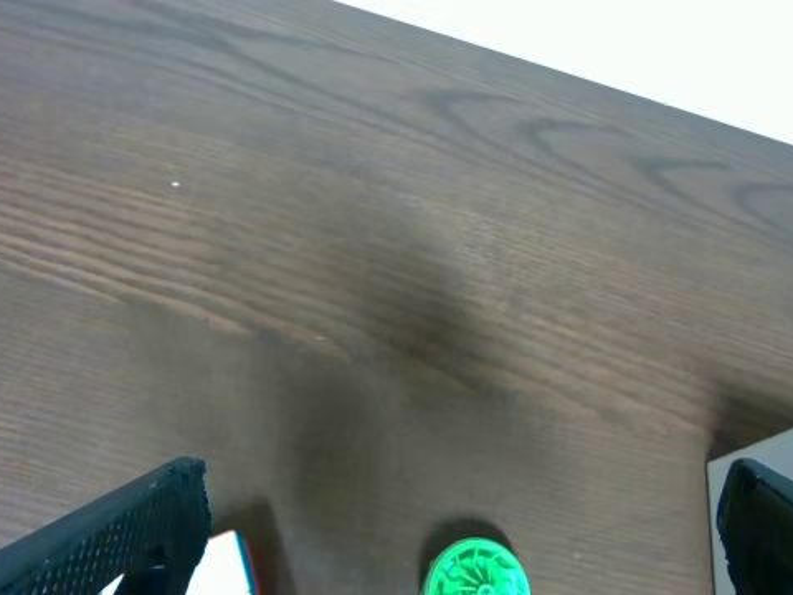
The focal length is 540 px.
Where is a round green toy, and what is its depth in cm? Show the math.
Position in the image: (476, 569)
Endpoints: (432, 566), (521, 566)
Size in pixels = 521 − 432 = 89 px
Physical size ≈ 4.4 cm
Depth = focal length × physical size / size in pixels = 540 × 4.4 / 89 = 26.7 cm
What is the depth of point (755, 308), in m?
0.425
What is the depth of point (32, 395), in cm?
27.6
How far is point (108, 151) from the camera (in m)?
0.363
